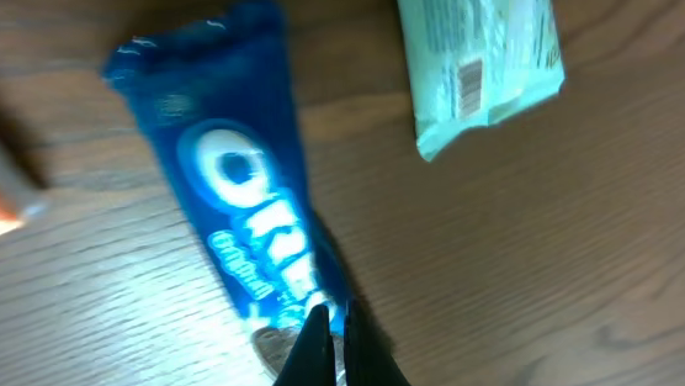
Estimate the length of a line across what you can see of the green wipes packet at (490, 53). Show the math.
Actual size: about 6.9 cm
Endpoints: (407, 65), (559, 44)
Size in the image = sqrt((559 - 407)^2 + (65 - 44)^2) = 153 px
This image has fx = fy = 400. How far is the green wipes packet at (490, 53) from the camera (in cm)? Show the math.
Distance from the camera = focal length * actual size / size in the image = 400 * 6.9 / 153 = 18.0 cm
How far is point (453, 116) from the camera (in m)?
0.176
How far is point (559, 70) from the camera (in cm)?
18.2
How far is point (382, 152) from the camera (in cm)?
18.6
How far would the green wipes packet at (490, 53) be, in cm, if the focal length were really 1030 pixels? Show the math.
Distance from the camera = focal length * actual size / size in the image = 1030 * 6.9 / 153 = 46.5 cm
